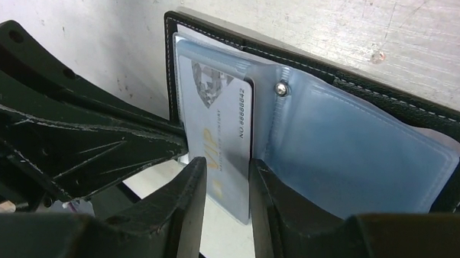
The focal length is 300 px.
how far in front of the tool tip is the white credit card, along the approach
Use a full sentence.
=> In the gripper's forward direction, the gap from the tips to the white credit card measures 23 mm.
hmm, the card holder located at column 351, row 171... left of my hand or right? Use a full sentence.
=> To line up with the card holder located at column 351, row 171, the gripper must shift right.
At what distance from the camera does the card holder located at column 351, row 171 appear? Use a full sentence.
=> The z-distance from the camera to the card holder located at column 351, row 171 is 119 mm.
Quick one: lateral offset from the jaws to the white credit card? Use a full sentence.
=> Laterally, the white credit card lies away from the gripper tips by 5 mm to the left.
